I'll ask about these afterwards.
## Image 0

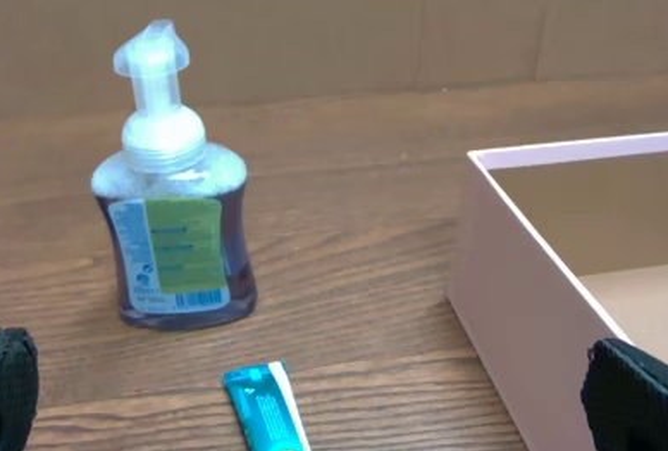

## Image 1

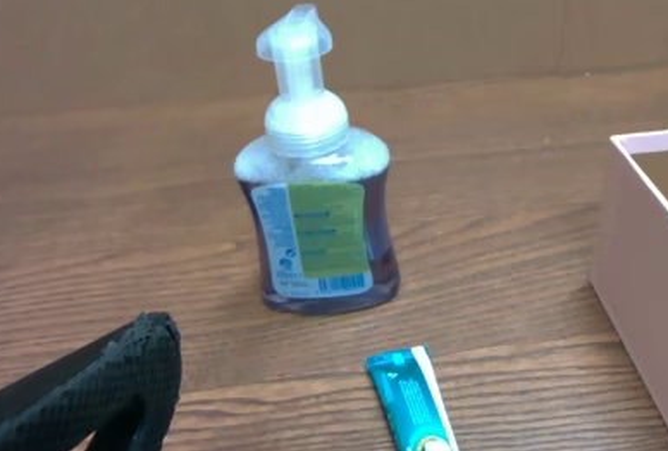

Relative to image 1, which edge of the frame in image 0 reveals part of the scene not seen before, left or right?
right
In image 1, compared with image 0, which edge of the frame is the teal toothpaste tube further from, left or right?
left
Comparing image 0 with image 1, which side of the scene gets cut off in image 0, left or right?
left
